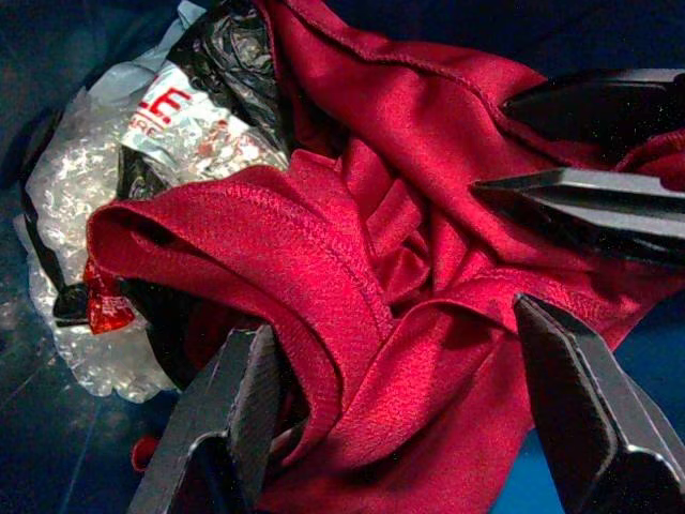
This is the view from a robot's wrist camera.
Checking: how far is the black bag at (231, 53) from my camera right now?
20.0 cm

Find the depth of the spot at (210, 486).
7.1 cm

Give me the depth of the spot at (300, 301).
9.6 cm

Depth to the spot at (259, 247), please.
9.8 cm

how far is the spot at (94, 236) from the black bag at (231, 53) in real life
12.8 cm

